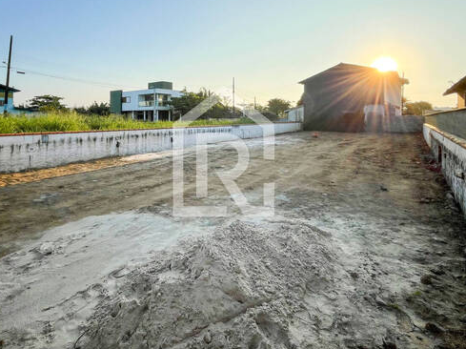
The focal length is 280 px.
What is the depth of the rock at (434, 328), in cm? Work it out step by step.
Edge pixels: (425, 324), (444, 333)
Physical span ≈ 18.0 cm
Apparent span = √((444 - 425)² + (333 - 324)²) = 21 px
Distance = focal length × physical span / apparent span = 280 × 18.0 / 21 = 240.0 cm
